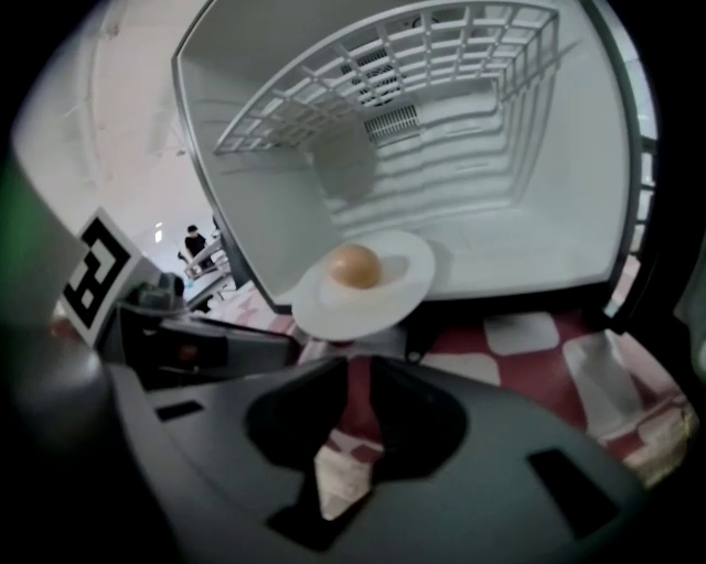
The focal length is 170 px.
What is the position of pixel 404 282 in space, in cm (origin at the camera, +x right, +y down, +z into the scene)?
(4.4, 0.4, 14.6)

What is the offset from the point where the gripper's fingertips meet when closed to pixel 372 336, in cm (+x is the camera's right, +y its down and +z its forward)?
(2.5, 1.0, 6.7)

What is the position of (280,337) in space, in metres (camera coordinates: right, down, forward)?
(-0.059, 0.047, 0.120)

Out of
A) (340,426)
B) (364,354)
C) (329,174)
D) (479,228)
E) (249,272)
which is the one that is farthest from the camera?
(329,174)

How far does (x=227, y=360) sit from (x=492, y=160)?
392 millimetres

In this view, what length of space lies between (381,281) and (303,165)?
0.278 m

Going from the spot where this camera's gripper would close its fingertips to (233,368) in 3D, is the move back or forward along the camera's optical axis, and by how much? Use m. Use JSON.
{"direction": "back", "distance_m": 0.025}

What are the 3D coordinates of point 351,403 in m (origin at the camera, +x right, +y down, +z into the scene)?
(-0.004, 0.107, 0.122)

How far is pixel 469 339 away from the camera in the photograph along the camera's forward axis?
0.127m

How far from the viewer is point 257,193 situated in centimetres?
19.4

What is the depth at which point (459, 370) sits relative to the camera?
110 millimetres

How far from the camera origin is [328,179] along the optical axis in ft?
0.985

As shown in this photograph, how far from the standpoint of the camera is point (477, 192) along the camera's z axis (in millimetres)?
224

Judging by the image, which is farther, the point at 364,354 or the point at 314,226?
the point at 314,226

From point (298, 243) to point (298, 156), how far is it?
0.174 metres

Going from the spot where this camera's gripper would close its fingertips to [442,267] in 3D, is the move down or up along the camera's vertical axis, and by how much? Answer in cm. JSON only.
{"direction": "up", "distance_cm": 6.4}

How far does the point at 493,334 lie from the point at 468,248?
8.9 cm

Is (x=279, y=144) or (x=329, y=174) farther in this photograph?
(x=329, y=174)

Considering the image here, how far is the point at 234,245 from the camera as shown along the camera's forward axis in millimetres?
181

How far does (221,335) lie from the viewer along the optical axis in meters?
0.081

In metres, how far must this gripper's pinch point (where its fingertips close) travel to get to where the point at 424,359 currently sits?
0.072

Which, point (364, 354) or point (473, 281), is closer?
point (473, 281)

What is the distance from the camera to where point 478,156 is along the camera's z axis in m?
0.193

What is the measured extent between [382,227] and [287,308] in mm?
231

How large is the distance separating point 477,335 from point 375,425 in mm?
116

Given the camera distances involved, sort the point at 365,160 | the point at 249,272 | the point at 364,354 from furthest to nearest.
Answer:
1. the point at 365,160
2. the point at 249,272
3. the point at 364,354

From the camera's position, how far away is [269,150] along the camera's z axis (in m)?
0.206
